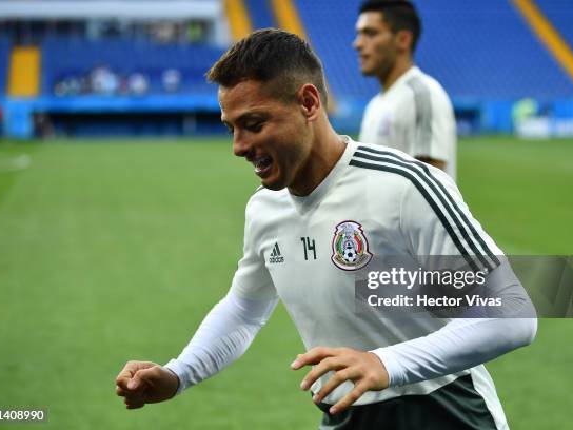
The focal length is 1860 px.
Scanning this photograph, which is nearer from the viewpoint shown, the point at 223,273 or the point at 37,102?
the point at 223,273

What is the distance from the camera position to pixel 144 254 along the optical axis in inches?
840

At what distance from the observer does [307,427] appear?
33.2ft

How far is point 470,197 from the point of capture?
30858 mm

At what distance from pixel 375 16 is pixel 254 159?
7036 millimetres

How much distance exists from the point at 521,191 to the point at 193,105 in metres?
45.2

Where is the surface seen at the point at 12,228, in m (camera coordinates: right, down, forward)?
(-3.76, 0.18, 25.54)

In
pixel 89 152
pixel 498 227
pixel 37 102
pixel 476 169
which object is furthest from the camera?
pixel 37 102

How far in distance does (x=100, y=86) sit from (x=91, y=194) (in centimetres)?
4567

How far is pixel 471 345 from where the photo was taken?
441 centimetres

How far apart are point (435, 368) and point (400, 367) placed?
0.46ft

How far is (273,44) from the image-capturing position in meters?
5.02

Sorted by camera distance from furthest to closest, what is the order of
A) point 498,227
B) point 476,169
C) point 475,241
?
point 476,169, point 498,227, point 475,241

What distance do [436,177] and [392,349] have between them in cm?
70

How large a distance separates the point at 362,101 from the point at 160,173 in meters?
36.8

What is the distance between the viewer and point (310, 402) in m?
11.0

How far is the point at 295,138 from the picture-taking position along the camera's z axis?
5.03m

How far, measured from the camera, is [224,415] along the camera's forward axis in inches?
412

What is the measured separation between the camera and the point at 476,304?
14.7ft

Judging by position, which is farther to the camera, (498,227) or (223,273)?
(498,227)

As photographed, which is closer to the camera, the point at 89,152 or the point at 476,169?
the point at 476,169

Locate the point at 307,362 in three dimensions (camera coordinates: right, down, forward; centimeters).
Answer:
(5, 33, 418)

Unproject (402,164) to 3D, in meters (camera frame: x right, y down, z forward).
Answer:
(0.31, -0.13, 5.01)
